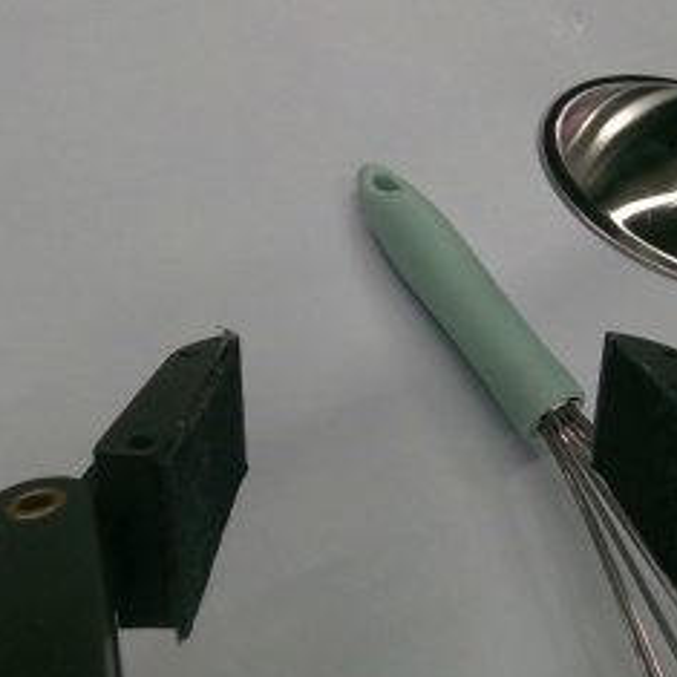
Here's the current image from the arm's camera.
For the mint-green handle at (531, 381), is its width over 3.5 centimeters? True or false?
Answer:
False.
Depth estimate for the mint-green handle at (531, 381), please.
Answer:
About 7.2 inches.
